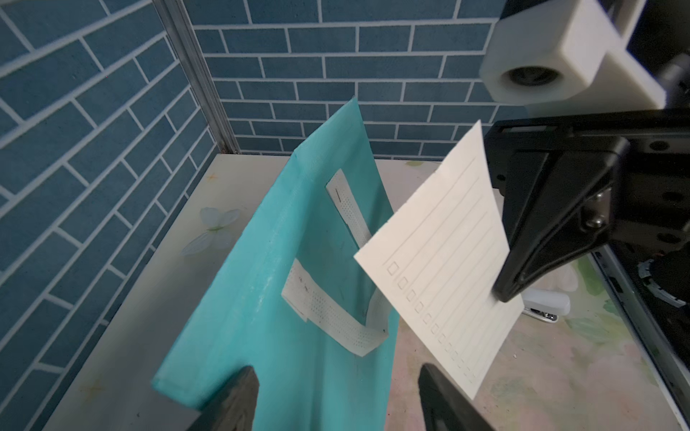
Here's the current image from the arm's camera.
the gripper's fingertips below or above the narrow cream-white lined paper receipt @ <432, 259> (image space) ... below
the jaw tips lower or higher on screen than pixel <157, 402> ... higher
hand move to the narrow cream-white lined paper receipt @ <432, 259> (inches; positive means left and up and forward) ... -1.6, 1.3, 0.9
